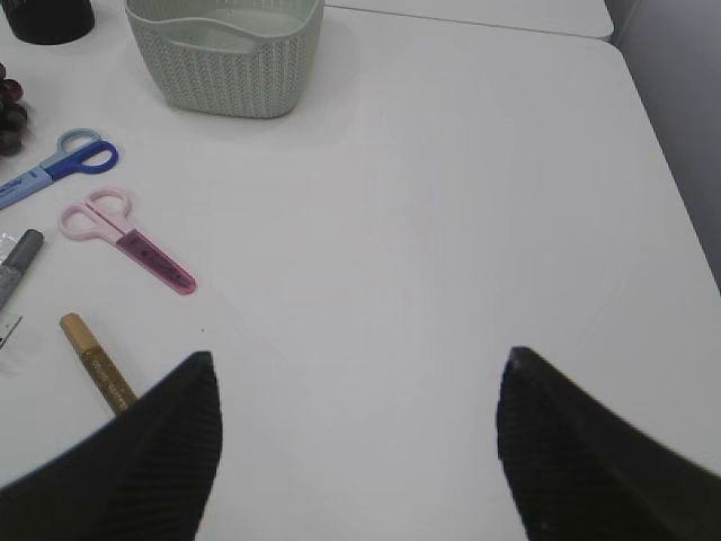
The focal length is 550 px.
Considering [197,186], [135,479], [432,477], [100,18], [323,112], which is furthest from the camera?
[100,18]

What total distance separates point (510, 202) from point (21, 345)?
1.238 ft

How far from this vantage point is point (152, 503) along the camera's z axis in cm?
8.2

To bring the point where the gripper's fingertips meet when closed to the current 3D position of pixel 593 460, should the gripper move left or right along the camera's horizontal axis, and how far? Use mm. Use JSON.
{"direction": "right", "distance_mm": 34}

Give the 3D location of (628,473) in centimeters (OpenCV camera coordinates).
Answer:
(3.5, 3.0, 7.4)

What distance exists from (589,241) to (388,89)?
0.797 ft

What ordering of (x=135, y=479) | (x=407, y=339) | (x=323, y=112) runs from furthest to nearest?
1. (x=323, y=112)
2. (x=407, y=339)
3. (x=135, y=479)

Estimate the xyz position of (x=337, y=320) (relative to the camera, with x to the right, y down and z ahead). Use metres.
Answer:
(-0.018, 0.050, 0.387)

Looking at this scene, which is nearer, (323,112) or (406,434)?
(406,434)

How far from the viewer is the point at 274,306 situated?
15.33 inches

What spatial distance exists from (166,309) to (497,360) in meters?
0.230

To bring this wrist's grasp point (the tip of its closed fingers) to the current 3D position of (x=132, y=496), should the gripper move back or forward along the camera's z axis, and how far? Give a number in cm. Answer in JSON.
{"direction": "back", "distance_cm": 4.7}

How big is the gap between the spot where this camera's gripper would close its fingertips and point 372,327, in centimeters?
26.7

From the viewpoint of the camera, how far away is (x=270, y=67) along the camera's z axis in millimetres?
451

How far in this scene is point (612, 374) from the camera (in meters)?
0.381

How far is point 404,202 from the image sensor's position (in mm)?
463

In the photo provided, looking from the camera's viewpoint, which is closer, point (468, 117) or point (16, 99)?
point (16, 99)

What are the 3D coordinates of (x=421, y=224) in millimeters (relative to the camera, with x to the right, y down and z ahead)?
(48, -20, 449)

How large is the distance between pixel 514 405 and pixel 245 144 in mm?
418

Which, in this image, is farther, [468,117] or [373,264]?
[468,117]

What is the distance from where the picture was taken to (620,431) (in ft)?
0.281

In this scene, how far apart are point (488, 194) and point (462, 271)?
8.9 cm

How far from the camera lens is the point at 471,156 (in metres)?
0.505

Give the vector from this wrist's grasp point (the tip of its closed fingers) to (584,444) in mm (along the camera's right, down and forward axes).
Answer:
(34, 4, -38)

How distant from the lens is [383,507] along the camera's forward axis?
316 mm

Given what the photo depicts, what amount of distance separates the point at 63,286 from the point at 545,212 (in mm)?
375

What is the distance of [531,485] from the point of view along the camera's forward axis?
103 mm
